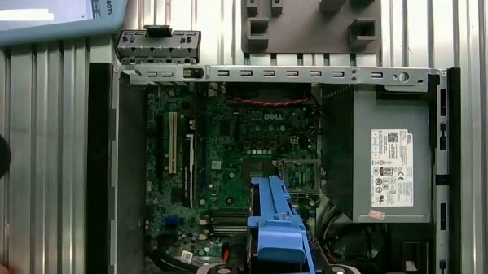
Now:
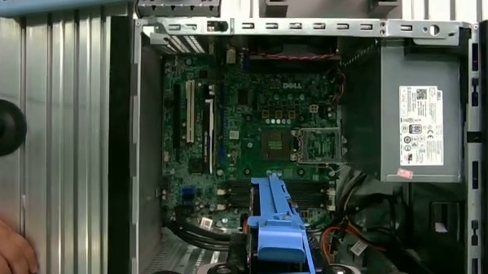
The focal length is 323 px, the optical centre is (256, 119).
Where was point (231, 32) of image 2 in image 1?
[207, 78]
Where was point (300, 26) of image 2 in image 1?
[273, 73]
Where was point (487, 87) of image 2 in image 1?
[455, 131]
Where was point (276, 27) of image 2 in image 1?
[250, 74]
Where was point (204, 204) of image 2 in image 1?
[187, 233]
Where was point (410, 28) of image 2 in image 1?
[380, 75]
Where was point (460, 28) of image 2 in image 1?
[429, 75]
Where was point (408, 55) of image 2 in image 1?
[379, 100]
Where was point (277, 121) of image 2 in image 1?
[258, 152]
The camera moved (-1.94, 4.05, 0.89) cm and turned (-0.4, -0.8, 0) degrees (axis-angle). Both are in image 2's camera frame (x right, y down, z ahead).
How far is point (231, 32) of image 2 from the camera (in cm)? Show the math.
In image 1: (207, 78)
Lens distortion: small
Without the rotation = (207, 78) rotated by (0.4, 0.8, 0) degrees = (212, 76)
Shift in y = 76 - 32 = 44 px
Pixels from centre = 76 - 119 = -43 px
Depth = (focal length · move down - pixels from centre · move ahead) / shift = (323 · 4.05 - (-43) · 0.89) / 44 = (1308.15 - (-38.27)) / 44 = 1346.42 / 44 = 30.6 cm
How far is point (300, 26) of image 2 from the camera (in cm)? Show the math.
In image 1: (273, 73)
Lens distortion: small
Without the rotation = (273, 73) rotated by (0.4, 0.8, 0) degrees = (278, 71)
Shift in y = 71 - 26 = 45 px
Pixels from centre = 71 - 119 = -48 px
Depth = (focal length · move down - pixels from centre · move ahead) / shift = (323 · 4.05 - (-48) · 0.89) / 45 = (1308.15 - (-42.72)) / 45 = 1350.87 / 45 = 30.0 cm
